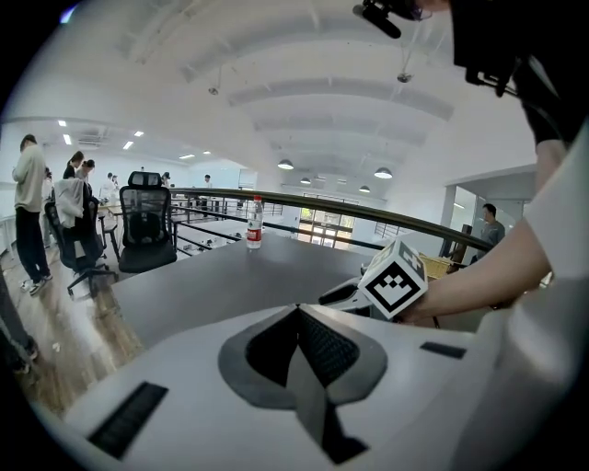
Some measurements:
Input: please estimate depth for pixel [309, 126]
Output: About 381.4 cm.
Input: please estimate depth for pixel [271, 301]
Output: About 29.3 cm.
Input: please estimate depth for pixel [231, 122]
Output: About 325.9 cm.
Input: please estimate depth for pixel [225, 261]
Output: About 42.9 cm.
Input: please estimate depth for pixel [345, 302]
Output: About 20.9 cm.
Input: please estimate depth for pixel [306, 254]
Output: About 63.9 cm.
